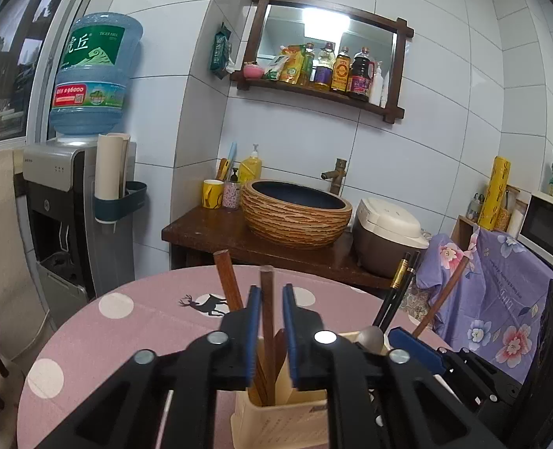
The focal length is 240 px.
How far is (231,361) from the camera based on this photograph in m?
0.068

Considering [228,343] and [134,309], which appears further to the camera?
[134,309]

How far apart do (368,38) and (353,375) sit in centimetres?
124.4

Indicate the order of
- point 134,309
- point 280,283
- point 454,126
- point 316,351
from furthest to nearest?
point 454,126 > point 280,283 > point 134,309 > point 316,351

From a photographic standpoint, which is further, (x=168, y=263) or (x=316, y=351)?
(x=168, y=263)

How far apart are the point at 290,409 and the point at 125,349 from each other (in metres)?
0.282

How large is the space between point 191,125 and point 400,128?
0.881 m

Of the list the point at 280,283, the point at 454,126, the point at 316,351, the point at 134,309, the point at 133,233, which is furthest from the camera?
the point at 454,126

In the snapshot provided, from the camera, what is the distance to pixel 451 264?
624 millimetres

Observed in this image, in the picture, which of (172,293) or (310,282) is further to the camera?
(310,282)

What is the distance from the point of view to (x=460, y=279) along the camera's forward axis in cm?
60.4

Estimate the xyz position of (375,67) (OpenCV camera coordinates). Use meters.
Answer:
(0.415, -0.654, 0.785)

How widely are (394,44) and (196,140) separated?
3.249ft

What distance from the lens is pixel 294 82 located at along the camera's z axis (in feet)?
2.750

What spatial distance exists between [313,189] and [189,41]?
2.366 ft

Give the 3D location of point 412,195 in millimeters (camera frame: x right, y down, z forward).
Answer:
(657, -142, 1024)

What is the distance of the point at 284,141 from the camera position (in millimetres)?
1007

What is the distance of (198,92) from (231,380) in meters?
0.831

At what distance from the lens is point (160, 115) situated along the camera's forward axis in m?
0.630

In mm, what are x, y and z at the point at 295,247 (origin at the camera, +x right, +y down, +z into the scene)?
(58, 71, 728)

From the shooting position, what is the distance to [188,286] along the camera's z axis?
45.7cm

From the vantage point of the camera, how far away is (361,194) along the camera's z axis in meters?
1.051

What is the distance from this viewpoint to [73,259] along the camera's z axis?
50.6cm
